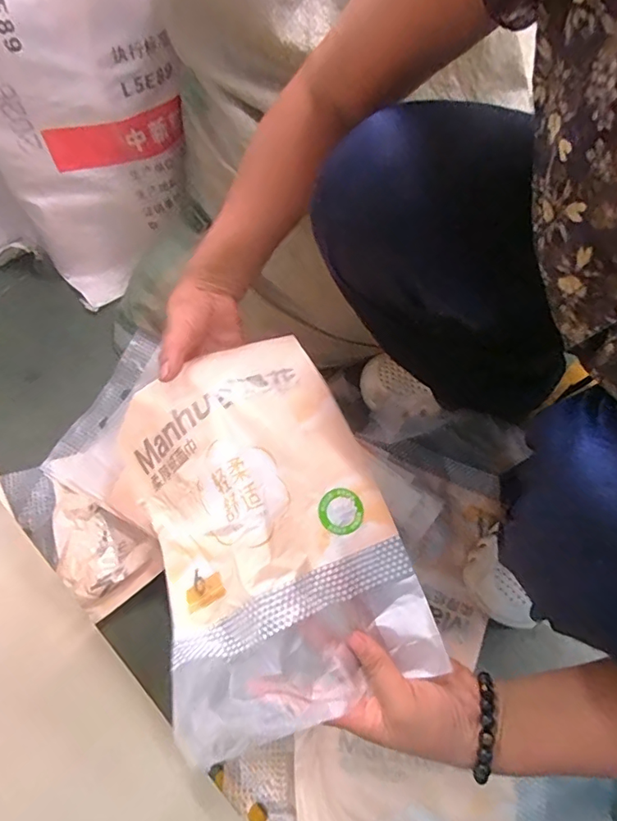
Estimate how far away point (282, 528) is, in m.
0.391
